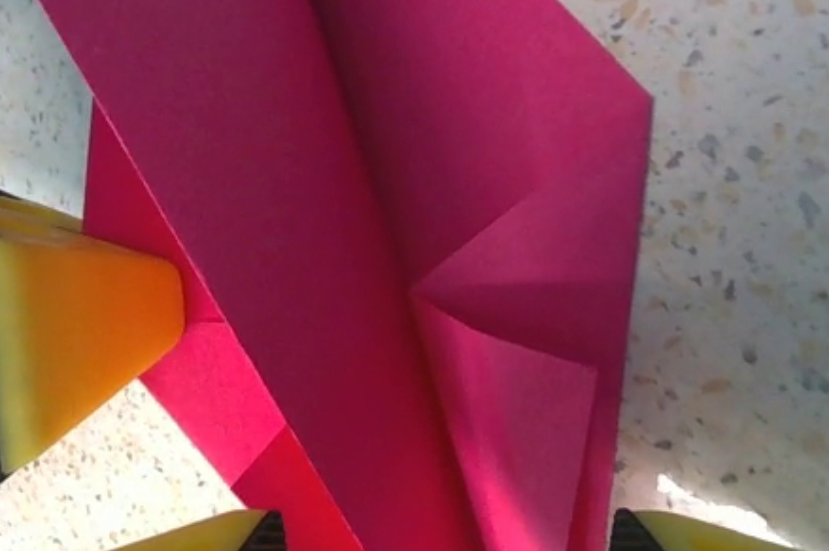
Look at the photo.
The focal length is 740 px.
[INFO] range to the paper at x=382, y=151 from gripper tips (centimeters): 6.6
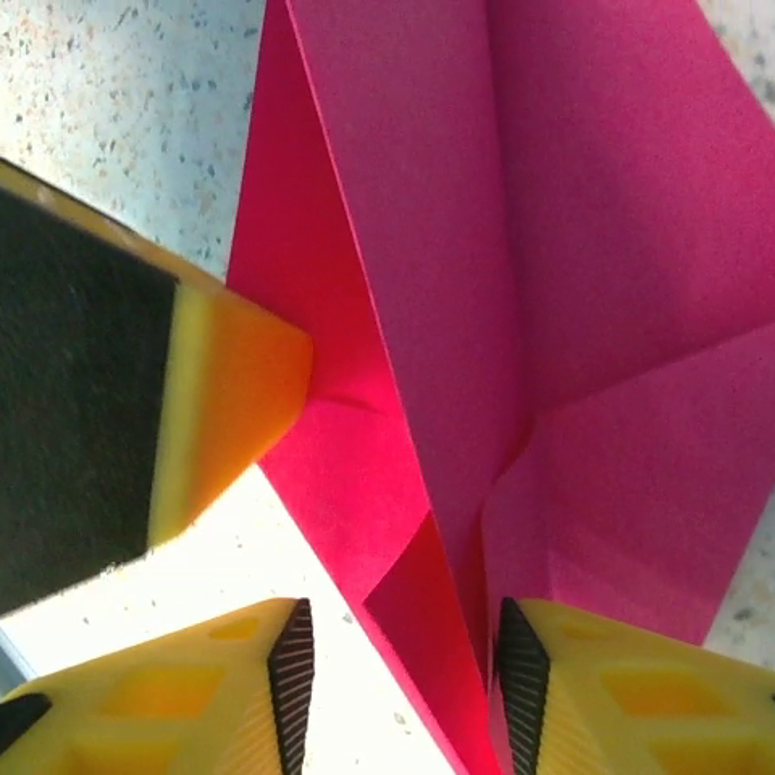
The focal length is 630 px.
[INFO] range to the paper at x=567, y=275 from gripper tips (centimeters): 6.3
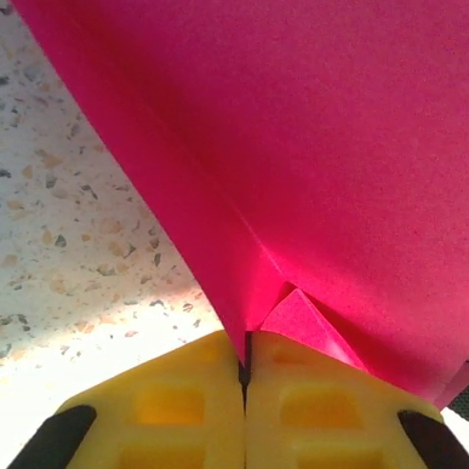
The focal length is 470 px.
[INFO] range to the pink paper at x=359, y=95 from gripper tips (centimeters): 5.6
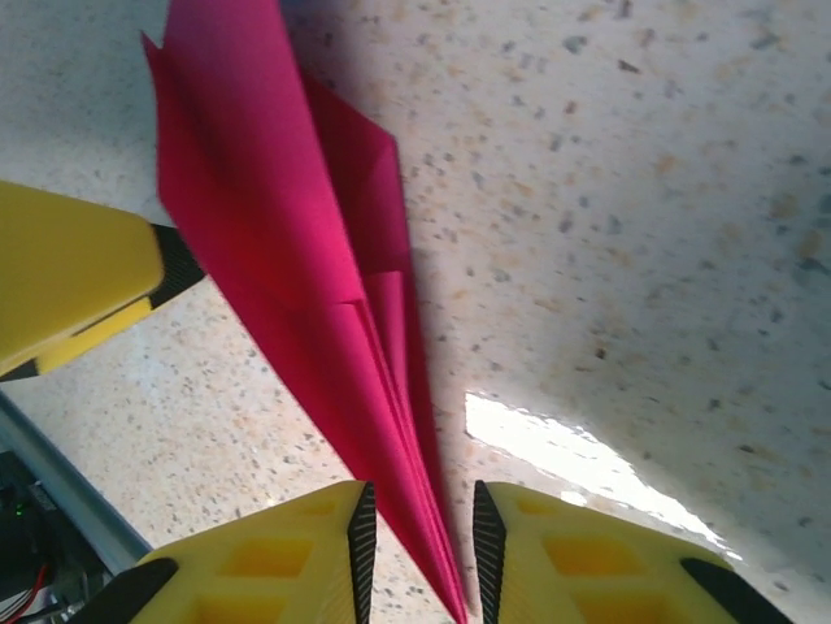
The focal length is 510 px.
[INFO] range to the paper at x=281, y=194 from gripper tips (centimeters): 9.5
